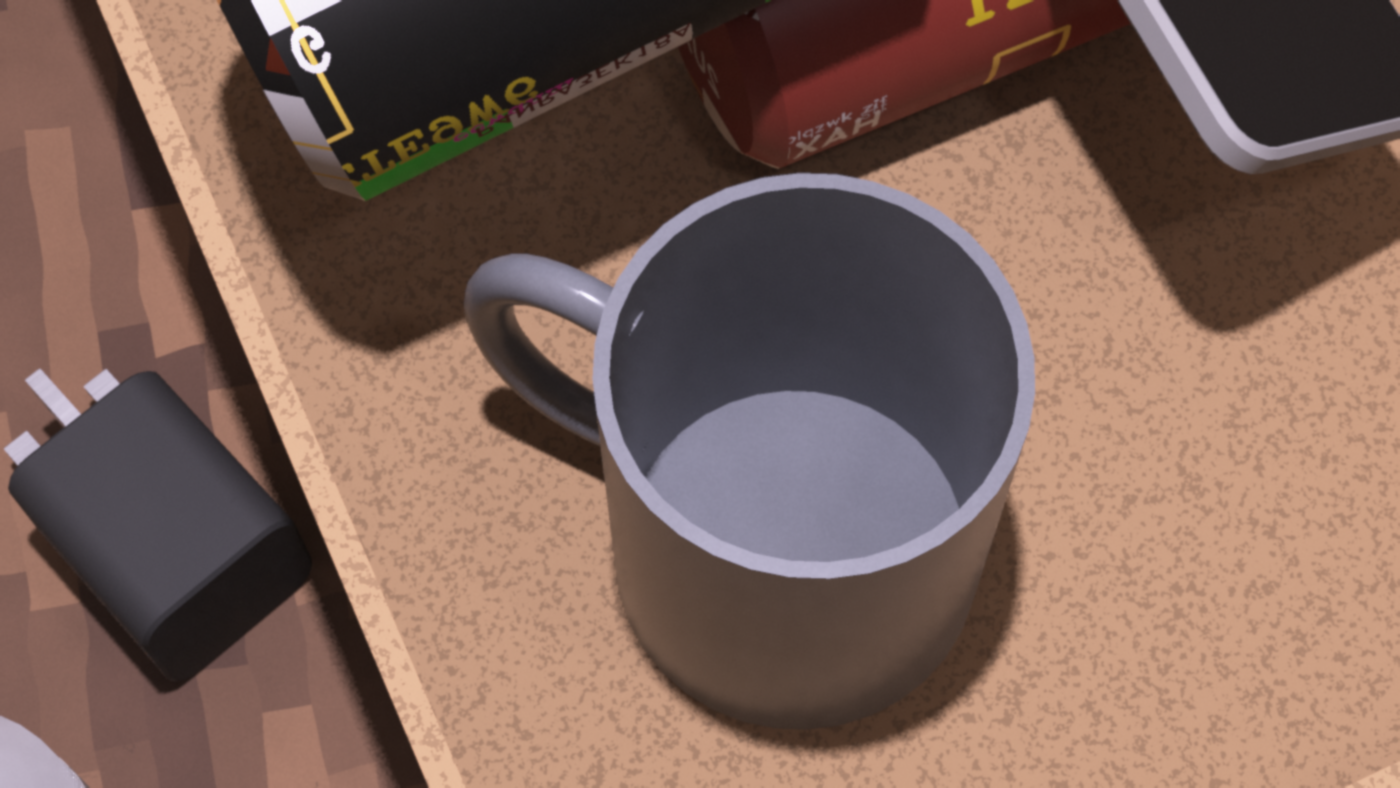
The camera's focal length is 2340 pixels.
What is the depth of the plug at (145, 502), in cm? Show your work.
Actual span ~ 7.2 cm
Edges: (33, 373), (252, 625)
Apparent span = sqrt((252 - 33)**2 + (625 - 373)**2) = 334 px
Distance from the camera = focal length * actual span / apparent span = 2340 * 7.2 / 334 = 50.4 cm
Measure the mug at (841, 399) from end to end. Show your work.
Actual span ~ 9.0 cm
Edges: (610, 526), (1018, 303)
Apparent span = sqrt((1018 - 610)**2 + (526 - 303)**2) = 465 px
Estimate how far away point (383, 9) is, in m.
0.426
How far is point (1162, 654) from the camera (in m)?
0.506
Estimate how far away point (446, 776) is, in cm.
37.7
